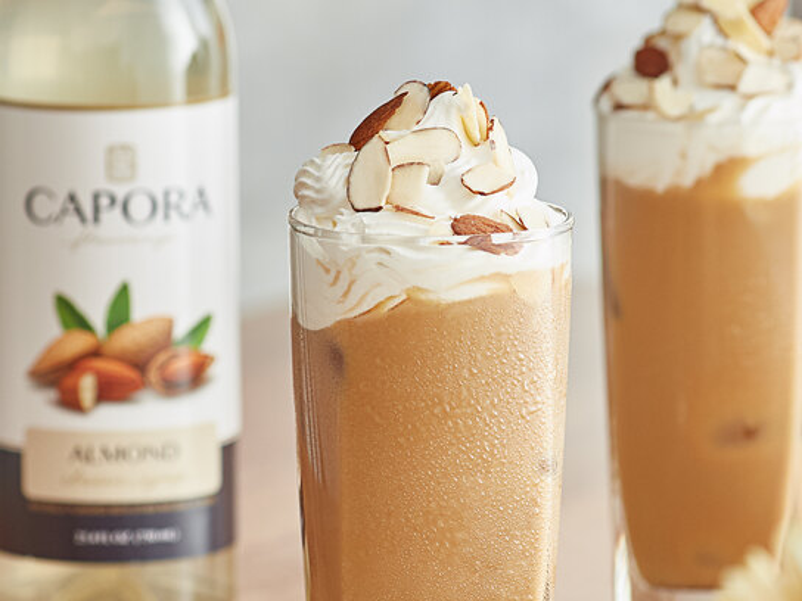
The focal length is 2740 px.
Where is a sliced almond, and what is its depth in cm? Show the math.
Pixel: (426, 148)
Edge pixels: (388, 150), (459, 143)
Apparent span = sqrt((459 - 388)**2 + (150 - 143)**2) = 71 px
Actual span ~ 1.9 cm
Distance = focal length * actual span / apparent span = 2740 * 1.9 / 71 = 73.3 cm
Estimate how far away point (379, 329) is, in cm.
71.6
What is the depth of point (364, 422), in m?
0.72
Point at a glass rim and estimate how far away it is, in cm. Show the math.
Pixel: (431, 239)
Edge pixels: (292, 230), (572, 227)
Apparent span = sqrt((572 - 292)**2 + (230 - 227)**2) = 280 px
Actual span ~ 7.3 cm
Distance = focal length * actual span / apparent span = 2740 * 7.3 / 280 = 71.4 cm
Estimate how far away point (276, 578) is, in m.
0.96
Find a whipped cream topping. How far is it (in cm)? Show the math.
Pixel: (415, 237)
Edge pixels: (297, 258), (559, 211)
Apparent span = sqrt((559 - 297)**2 + (258 - 211)**2) = 266 px
Actual span ~ 7.0 cm
Distance = focal length * actual span / apparent span = 2740 * 7.0 / 266 = 72.1 cm
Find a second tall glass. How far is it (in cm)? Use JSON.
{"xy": [718, 355], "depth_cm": 86.7}
